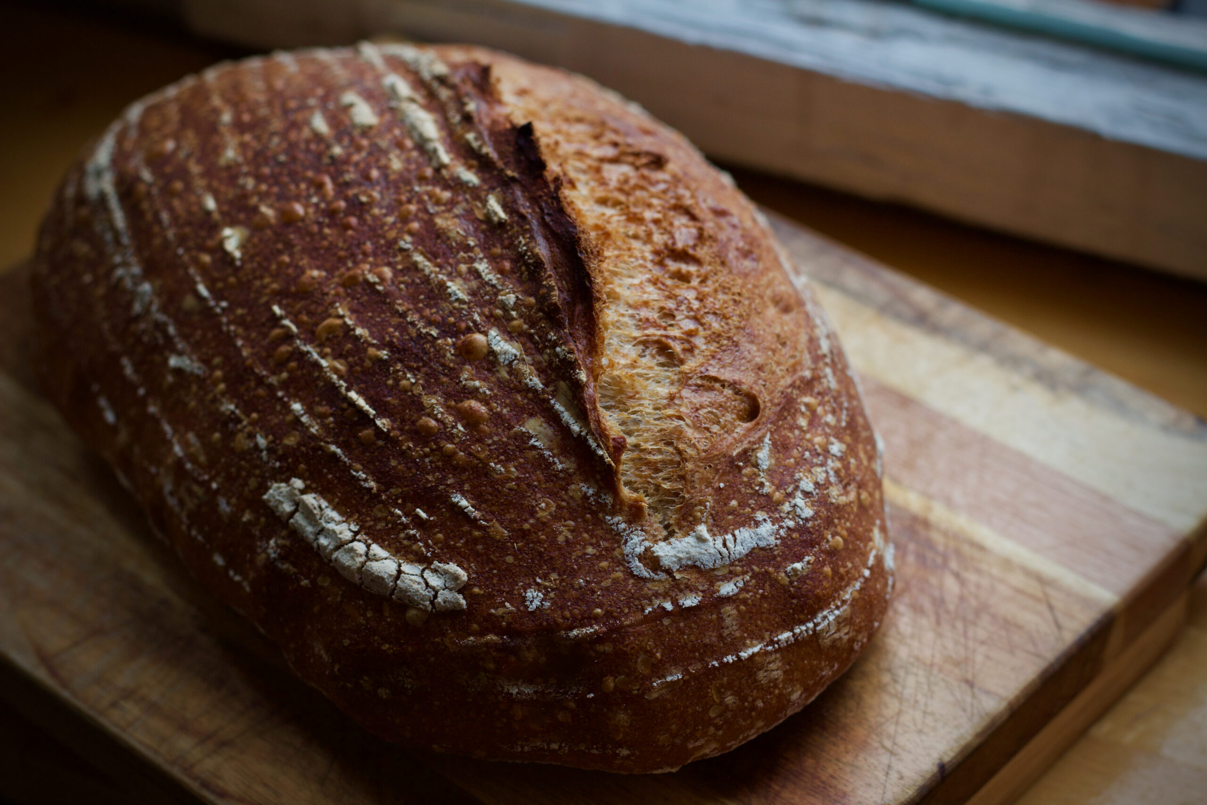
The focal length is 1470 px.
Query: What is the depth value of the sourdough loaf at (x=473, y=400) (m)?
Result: Somewhere near 0.356m.
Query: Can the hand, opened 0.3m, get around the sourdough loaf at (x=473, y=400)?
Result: Yes.
